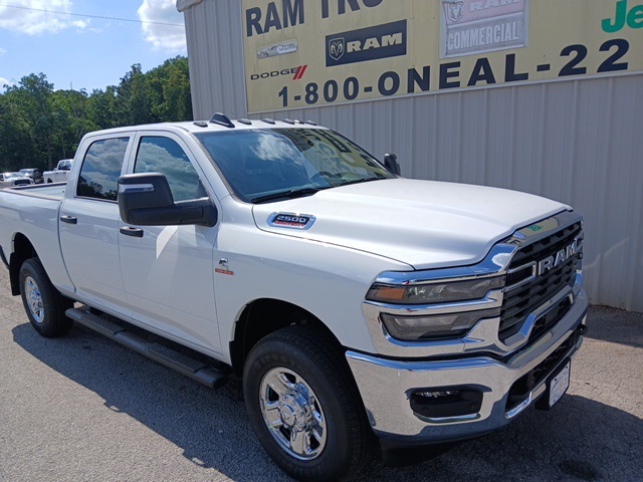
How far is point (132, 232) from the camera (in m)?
3.342
